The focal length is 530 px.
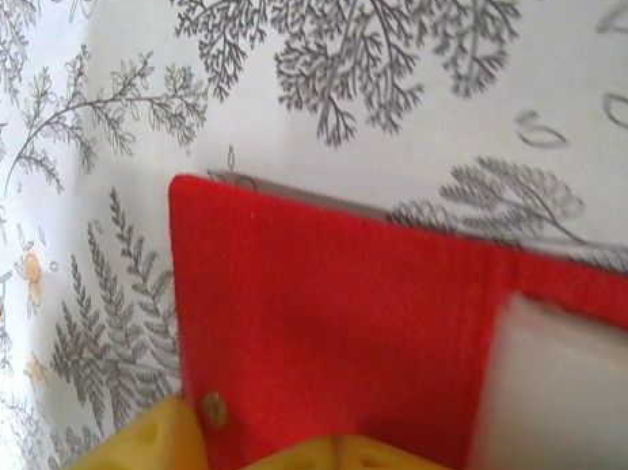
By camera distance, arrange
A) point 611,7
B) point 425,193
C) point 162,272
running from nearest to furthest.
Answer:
point 611,7 < point 425,193 < point 162,272

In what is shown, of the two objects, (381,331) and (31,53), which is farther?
(31,53)

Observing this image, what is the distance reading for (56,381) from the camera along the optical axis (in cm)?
19.9

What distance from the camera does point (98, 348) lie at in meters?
0.171

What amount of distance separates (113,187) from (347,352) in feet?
0.296

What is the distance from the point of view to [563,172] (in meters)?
0.070

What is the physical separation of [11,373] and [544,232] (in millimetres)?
238

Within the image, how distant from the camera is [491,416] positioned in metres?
0.078

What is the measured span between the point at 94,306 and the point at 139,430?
0.070m

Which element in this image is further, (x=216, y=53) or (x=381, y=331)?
(x=216, y=53)

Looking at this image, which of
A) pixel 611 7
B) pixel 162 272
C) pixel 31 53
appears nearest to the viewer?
pixel 611 7

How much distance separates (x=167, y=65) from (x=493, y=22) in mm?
79

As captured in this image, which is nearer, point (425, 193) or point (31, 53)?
point (425, 193)

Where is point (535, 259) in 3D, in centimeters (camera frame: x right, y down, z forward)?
(3.1, 0.3, 7.2)

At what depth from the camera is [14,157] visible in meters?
0.196

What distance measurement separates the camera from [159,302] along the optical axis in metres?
0.143

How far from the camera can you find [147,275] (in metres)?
0.145

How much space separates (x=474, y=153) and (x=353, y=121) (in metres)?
0.023

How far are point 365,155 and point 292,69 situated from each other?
2.3 cm

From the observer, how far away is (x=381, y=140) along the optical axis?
8.9cm

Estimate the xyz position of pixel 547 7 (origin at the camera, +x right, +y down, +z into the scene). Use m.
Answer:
(0.031, -0.030, 0.069)

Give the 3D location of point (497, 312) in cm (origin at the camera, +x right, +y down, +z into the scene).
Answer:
(2.7, 1.1, 7.6)

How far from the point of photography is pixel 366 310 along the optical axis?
92mm
